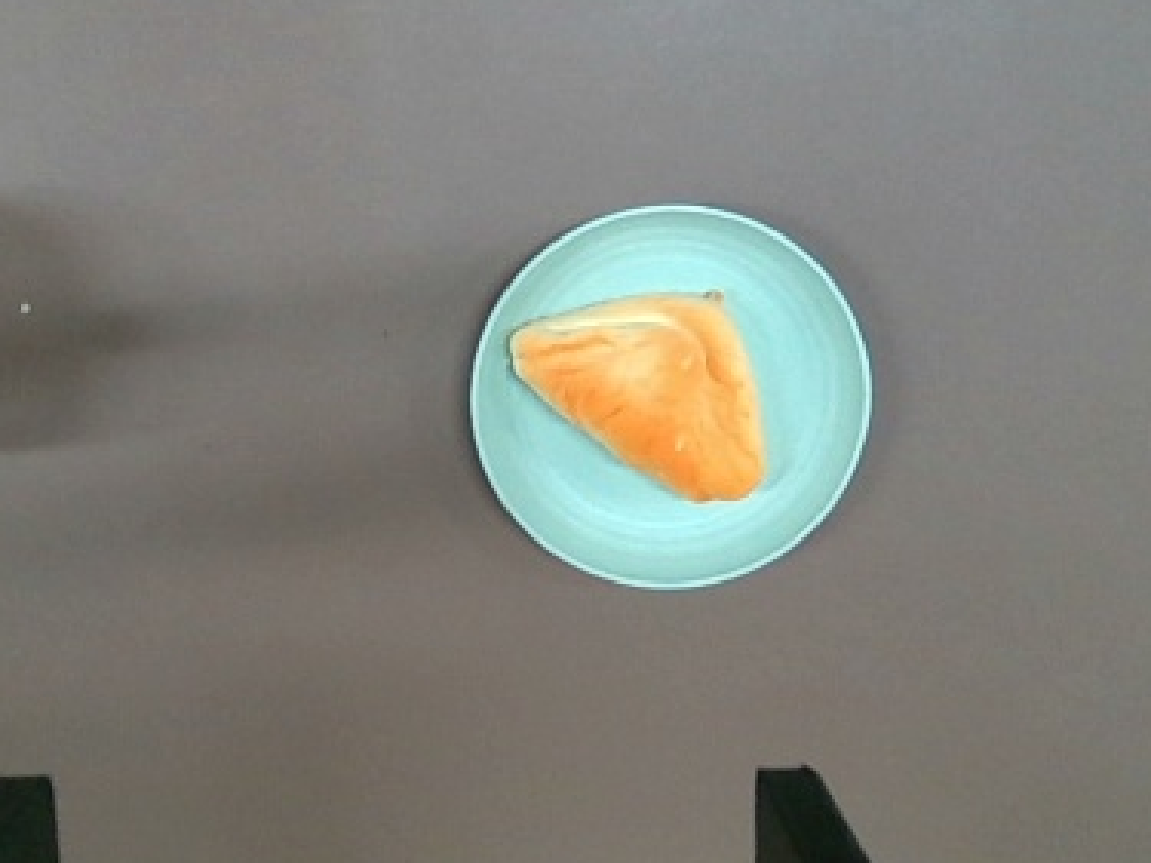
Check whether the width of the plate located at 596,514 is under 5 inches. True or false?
false
